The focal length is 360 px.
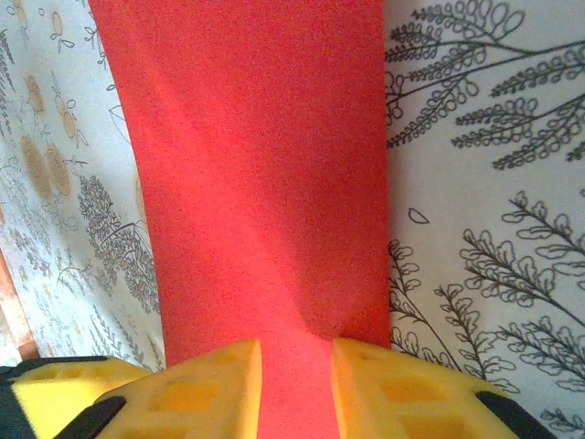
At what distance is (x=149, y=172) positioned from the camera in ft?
0.408

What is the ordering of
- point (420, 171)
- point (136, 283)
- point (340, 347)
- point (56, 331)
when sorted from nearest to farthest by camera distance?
point (420, 171) < point (340, 347) < point (136, 283) < point (56, 331)

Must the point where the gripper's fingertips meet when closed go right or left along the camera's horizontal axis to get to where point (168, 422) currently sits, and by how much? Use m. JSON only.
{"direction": "left", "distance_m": 0.022}

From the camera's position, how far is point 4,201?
12.35 inches

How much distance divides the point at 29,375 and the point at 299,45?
0.608 feet

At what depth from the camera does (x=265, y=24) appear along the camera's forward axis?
0.075 m

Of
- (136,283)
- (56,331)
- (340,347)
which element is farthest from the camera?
(56,331)

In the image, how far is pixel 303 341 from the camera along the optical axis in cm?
9.8

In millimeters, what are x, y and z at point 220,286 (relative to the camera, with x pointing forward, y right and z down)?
(116, -24, 22)

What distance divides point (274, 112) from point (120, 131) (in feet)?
0.265

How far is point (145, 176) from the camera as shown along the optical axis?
127mm

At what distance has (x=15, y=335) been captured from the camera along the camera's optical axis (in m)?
0.455

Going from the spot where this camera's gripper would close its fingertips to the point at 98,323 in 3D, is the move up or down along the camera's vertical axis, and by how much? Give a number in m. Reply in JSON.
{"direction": "down", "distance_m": 0.033}

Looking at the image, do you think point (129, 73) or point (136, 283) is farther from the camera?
point (136, 283)

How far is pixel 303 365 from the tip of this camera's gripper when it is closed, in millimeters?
10

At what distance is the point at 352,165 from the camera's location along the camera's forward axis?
7.2 cm

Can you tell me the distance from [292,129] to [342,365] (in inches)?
2.11

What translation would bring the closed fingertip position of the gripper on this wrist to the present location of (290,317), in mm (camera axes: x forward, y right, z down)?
(5, -3, -8)

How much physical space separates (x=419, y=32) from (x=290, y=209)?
46 millimetres

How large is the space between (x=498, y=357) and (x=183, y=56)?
0.331ft

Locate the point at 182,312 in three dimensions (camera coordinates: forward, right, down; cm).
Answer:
(13.8, -4.4, 3.6)

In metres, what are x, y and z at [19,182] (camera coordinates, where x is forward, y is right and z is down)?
(0.257, -0.200, -0.027)

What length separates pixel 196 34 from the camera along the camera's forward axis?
0.089 m

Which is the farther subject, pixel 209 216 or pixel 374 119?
pixel 209 216

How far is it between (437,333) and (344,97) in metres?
0.051

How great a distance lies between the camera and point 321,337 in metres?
0.093

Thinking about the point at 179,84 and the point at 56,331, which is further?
the point at 56,331
